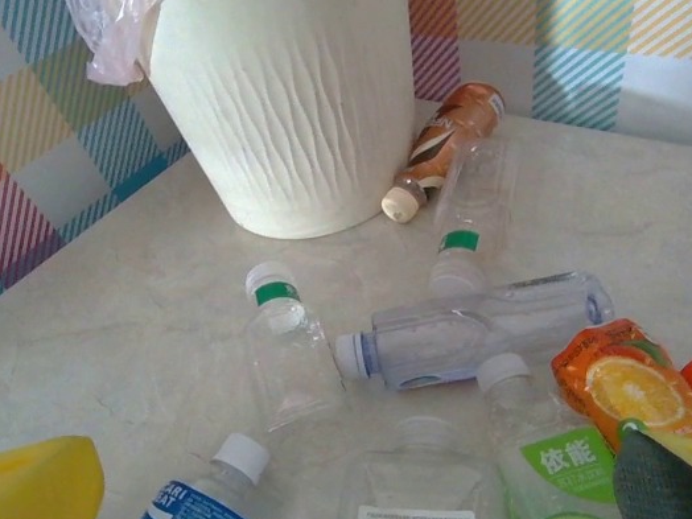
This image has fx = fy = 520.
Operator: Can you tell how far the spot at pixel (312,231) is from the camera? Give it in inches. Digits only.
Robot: 20
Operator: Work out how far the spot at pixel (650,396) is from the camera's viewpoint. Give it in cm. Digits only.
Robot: 27
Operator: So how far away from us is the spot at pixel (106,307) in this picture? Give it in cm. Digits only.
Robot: 51
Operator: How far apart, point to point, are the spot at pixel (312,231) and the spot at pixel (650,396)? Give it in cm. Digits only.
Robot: 32
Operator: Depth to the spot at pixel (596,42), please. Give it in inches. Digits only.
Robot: 19
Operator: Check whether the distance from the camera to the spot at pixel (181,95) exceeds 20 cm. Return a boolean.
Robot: true
